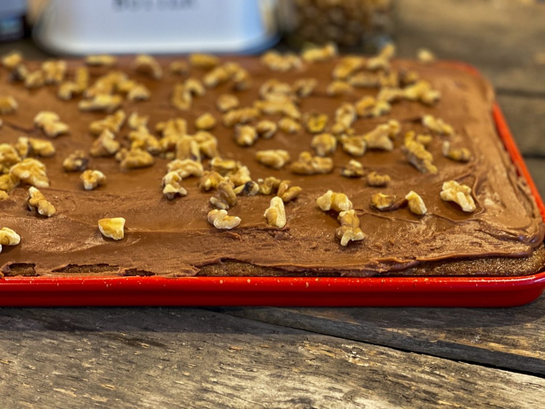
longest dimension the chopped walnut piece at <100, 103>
A ruler laid along the chopped walnut piece at <100, 103> would read about 28 millimeters.

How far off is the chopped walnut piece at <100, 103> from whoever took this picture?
The photo places the chopped walnut piece at <100, 103> at a depth of 544 millimeters.

